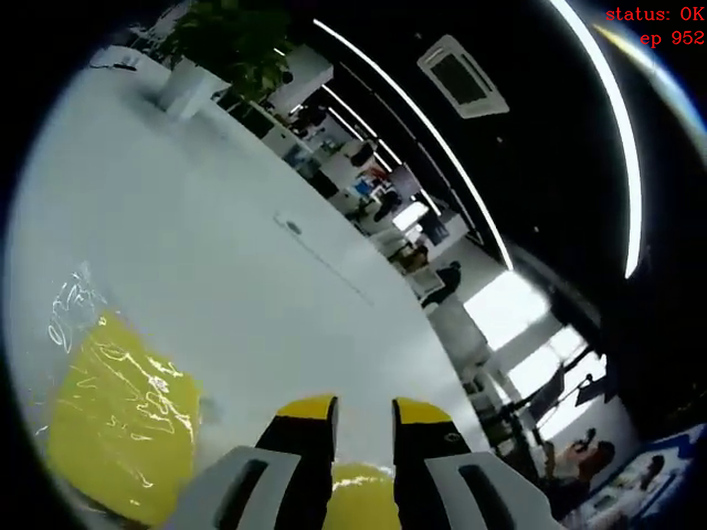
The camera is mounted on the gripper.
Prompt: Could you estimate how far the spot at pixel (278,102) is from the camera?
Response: ~2.71 metres

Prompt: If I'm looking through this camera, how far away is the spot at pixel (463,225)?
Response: ~5.90 metres

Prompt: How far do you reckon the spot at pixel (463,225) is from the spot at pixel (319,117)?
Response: ~4.61 metres

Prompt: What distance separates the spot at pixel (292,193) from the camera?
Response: ~0.59 metres

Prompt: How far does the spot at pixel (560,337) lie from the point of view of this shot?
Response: ~3.31 metres

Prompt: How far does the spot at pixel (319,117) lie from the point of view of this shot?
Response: ~3.04 metres

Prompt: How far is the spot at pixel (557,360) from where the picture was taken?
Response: ~3.15 metres

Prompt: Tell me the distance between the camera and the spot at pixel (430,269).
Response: ~2.96 metres

